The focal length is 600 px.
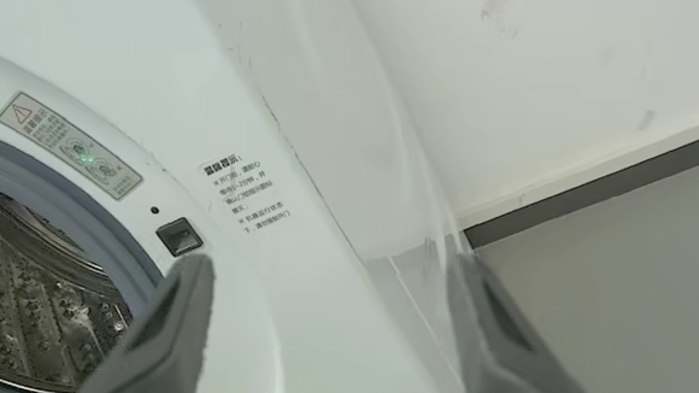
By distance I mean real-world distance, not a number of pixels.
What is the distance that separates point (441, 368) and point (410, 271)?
75 millimetres

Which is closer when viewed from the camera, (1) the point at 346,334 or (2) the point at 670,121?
(1) the point at 346,334

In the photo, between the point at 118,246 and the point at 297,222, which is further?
the point at 118,246

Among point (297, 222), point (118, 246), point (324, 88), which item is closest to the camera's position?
point (297, 222)

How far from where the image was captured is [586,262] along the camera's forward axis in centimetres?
89.3

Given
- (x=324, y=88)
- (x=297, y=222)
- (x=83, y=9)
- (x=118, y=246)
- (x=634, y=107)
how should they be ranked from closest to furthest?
(x=83, y=9) < (x=297, y=222) < (x=118, y=246) < (x=324, y=88) < (x=634, y=107)

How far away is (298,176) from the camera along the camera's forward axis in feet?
1.043

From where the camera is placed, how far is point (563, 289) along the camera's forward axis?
867mm

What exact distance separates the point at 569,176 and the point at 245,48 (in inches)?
30.25

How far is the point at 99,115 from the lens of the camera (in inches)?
12.10

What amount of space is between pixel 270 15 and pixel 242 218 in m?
0.132

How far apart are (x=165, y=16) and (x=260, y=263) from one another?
144mm

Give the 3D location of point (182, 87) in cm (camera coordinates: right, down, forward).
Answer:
(-8.3, -5.4, 29.6)

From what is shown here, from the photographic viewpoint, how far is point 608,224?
0.938 m

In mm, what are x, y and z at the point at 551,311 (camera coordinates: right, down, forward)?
(283, 162, 840)

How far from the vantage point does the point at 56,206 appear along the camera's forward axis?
1.161ft

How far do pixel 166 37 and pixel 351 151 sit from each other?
17.8 cm

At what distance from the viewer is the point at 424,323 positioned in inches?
16.89

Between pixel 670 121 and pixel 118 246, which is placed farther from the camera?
pixel 670 121

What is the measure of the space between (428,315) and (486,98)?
54.6cm

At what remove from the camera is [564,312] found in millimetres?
828

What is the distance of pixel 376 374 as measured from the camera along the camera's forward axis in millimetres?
385

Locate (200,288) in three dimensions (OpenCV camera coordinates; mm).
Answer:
(-25, 16, 99)
